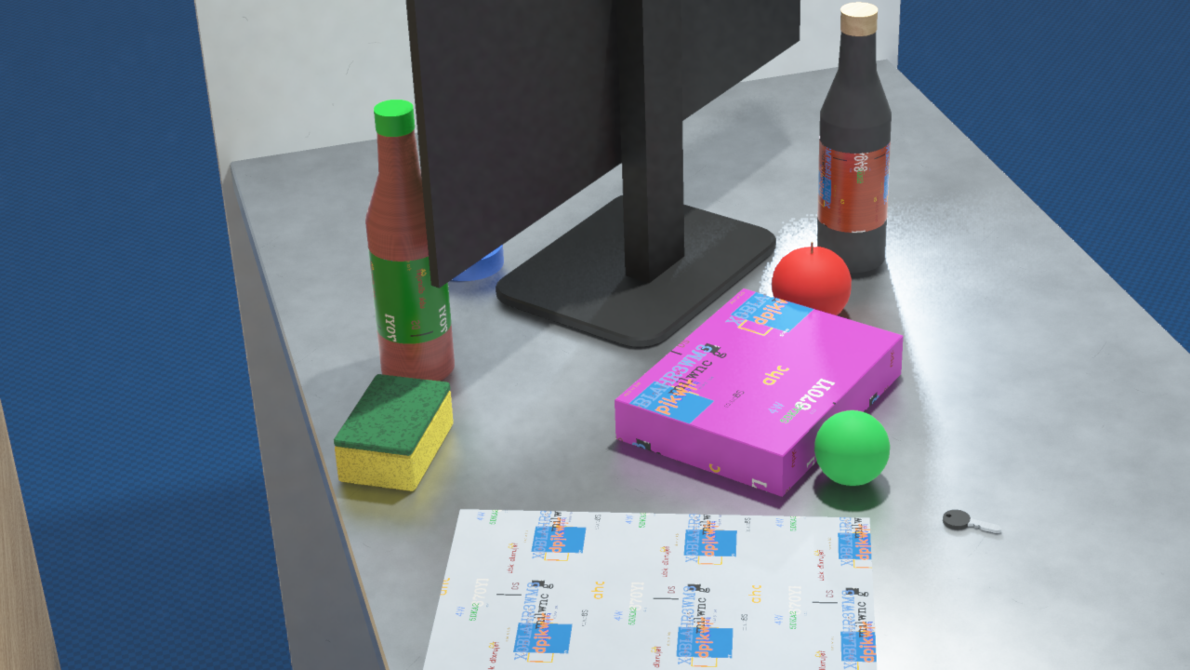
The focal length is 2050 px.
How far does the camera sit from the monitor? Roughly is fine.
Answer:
1.6 meters.
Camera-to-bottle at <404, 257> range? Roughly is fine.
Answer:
1.6 meters.
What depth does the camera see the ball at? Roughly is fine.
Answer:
1.5 meters.
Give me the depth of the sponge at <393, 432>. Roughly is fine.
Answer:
1.5 meters.
